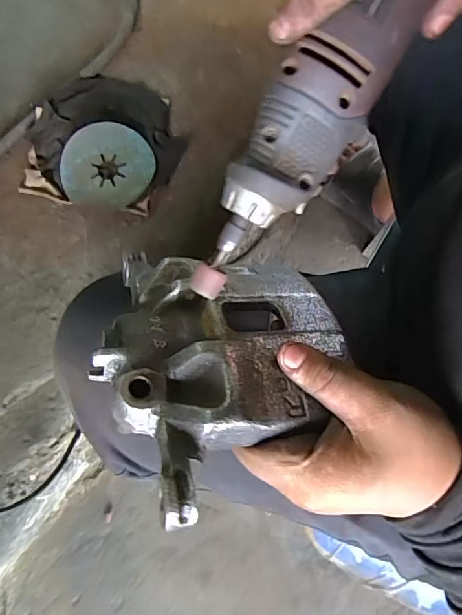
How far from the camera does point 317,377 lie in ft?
0.71

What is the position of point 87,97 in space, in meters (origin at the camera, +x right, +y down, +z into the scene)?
(-0.177, -0.259, 0.578)

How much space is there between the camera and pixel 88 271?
1.799ft

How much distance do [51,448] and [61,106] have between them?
40.7 cm

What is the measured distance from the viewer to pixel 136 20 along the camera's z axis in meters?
0.61

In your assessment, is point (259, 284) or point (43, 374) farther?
point (43, 374)

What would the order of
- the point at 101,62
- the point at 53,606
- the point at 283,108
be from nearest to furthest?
1. the point at 283,108
2. the point at 101,62
3. the point at 53,606

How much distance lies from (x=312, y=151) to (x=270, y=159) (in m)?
0.02

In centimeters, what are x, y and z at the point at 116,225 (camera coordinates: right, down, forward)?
(-13.6, -9.7, 55.6)

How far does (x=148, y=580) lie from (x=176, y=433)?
1.850ft

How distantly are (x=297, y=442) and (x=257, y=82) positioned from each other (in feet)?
1.69

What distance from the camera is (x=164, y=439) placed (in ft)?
0.68

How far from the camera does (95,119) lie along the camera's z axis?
55.9cm

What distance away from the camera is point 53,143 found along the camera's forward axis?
568mm

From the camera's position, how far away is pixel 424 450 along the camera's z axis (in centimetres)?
20.7

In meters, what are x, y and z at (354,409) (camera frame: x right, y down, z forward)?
(0.055, 0.046, 0.210)

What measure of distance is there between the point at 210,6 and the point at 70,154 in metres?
0.28

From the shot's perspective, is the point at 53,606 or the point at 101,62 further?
the point at 53,606

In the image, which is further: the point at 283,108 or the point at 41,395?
the point at 41,395

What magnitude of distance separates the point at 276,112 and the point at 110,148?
410 mm

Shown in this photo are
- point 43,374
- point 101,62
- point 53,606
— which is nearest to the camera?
point 43,374

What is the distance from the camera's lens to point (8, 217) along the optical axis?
556 millimetres

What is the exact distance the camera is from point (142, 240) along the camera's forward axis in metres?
0.56
